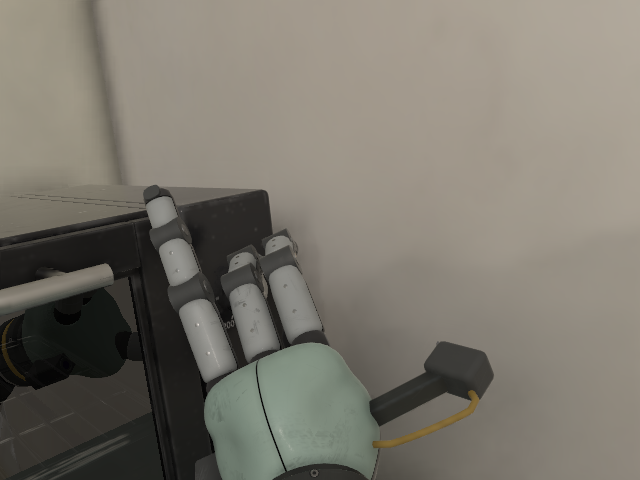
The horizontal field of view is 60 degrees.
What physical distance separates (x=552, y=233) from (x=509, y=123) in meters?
0.07

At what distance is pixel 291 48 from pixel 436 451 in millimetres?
326

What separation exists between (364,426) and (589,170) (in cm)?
17.8

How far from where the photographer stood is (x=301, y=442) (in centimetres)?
22.9

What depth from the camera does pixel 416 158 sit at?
37.3 cm

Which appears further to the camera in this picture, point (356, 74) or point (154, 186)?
point (356, 74)

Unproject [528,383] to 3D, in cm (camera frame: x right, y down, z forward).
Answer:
(13.0, 9.0, 34.9)

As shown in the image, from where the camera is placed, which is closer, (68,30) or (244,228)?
(244,228)

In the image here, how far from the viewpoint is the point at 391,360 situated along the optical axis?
0.43 meters

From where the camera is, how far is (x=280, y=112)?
1.509ft

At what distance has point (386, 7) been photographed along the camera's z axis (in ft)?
1.19

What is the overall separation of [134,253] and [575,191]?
25.6cm

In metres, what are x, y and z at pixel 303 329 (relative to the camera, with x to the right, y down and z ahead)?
(-0.008, 0.043, 0.269)

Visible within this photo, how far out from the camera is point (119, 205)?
0.40 m

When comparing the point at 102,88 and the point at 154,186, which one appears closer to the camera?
the point at 154,186

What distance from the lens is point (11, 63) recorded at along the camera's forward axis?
0.60m

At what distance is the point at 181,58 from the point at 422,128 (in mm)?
292

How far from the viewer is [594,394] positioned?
12.60 inches

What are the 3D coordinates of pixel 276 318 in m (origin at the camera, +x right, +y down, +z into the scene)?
(-0.033, 0.060, 0.425)

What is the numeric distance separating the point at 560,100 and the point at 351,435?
20.4 centimetres

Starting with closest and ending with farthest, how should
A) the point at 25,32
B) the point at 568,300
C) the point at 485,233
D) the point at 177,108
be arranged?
the point at 568,300 < the point at 485,233 < the point at 177,108 < the point at 25,32

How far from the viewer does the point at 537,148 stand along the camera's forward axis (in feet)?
1.03

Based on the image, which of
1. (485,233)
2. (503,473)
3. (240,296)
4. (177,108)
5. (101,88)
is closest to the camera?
(240,296)
